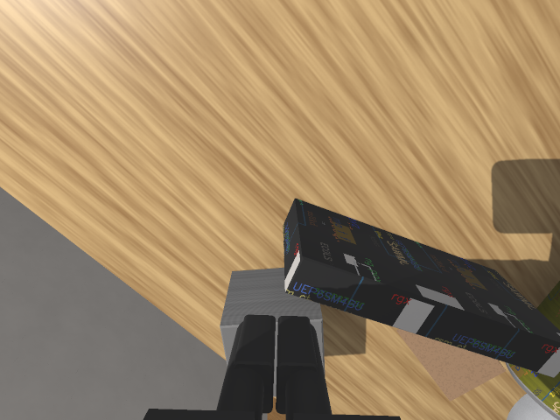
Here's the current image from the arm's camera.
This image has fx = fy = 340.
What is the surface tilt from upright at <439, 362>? 62 degrees.
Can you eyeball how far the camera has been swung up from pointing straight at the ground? 23 degrees.
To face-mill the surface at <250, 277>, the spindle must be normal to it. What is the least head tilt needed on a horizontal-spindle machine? 0 degrees.
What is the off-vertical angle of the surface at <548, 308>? 22 degrees.
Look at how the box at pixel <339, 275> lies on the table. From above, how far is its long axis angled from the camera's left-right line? 21 degrees.
